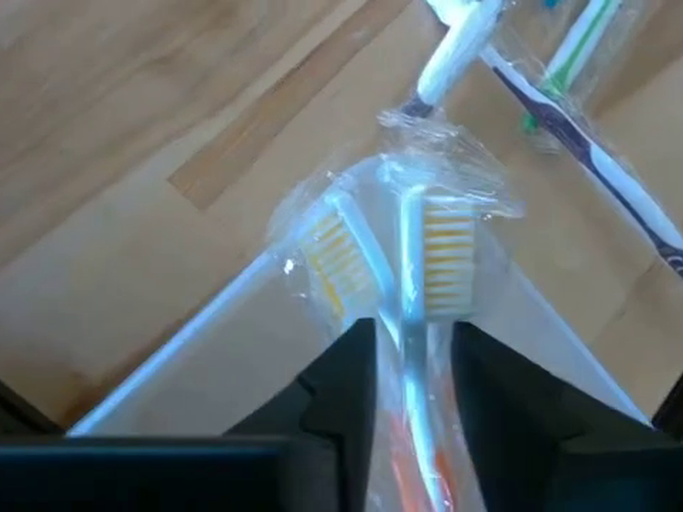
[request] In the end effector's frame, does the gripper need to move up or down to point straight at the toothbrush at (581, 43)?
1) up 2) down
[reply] 1
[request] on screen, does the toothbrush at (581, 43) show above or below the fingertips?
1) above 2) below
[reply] 1
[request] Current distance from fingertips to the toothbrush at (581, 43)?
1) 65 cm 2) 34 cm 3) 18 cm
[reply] 3
